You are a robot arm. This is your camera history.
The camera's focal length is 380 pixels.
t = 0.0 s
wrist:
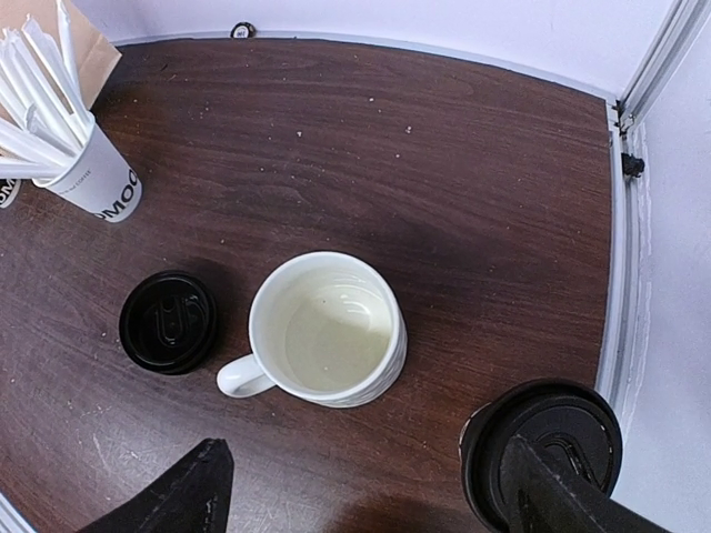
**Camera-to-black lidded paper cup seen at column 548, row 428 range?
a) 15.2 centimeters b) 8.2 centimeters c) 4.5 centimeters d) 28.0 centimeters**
a

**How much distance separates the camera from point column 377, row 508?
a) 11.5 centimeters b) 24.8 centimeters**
b

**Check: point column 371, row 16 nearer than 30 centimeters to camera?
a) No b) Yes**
a

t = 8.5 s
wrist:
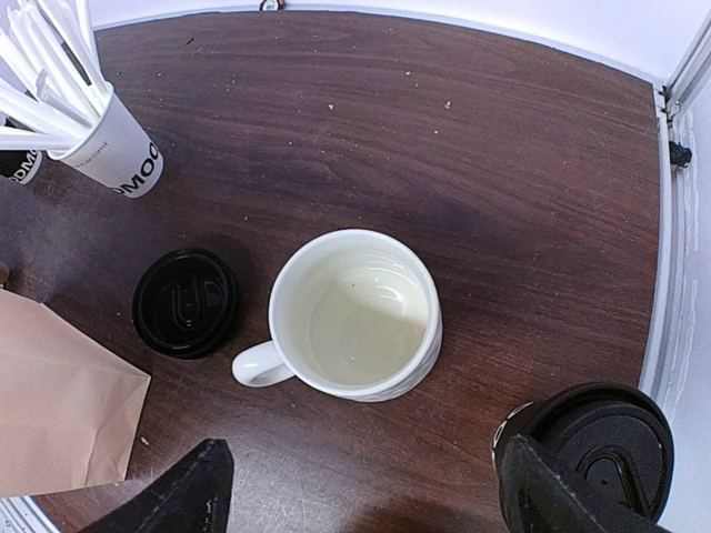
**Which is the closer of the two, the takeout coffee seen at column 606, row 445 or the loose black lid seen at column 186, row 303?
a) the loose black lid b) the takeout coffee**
b

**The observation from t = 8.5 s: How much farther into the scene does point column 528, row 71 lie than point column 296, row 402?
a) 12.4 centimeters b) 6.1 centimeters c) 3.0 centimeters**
b

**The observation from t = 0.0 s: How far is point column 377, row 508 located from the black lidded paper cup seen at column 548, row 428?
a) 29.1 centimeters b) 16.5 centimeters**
b

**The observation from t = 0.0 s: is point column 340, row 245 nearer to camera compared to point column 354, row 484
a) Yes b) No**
b

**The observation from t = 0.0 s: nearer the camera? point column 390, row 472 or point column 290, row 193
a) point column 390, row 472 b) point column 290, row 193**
a

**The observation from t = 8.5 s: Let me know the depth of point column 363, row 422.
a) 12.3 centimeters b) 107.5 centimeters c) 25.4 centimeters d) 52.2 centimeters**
c

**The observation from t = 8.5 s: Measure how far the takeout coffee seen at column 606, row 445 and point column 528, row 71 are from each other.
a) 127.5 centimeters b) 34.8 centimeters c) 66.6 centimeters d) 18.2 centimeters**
b

